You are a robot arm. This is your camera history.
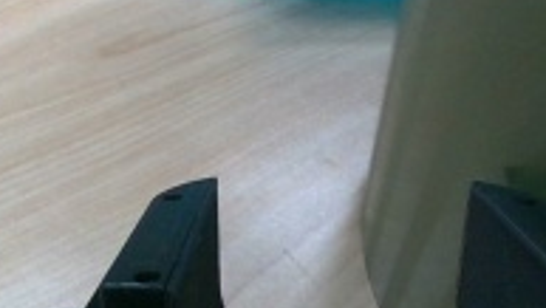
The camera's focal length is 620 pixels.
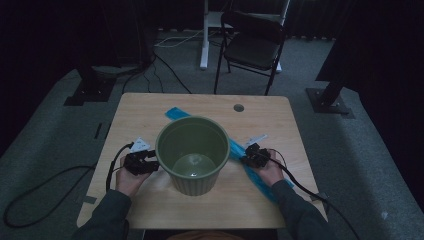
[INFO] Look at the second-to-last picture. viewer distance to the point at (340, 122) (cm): 22
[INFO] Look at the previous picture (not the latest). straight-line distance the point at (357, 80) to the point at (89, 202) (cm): 11
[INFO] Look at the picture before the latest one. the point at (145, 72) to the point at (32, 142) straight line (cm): 5
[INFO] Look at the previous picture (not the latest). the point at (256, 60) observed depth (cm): 24
